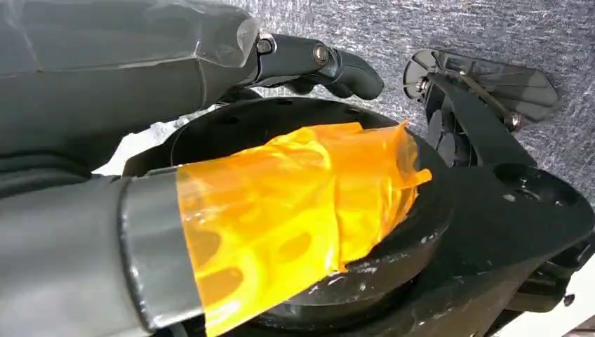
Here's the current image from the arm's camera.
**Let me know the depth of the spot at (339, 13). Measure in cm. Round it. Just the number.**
49

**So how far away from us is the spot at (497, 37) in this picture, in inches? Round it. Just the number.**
15

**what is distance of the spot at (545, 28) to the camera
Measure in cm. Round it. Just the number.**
36

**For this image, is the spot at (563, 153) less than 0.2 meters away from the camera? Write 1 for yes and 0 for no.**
0

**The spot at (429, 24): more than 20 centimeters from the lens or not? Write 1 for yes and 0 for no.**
1

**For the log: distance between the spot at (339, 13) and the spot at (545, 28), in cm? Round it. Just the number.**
27

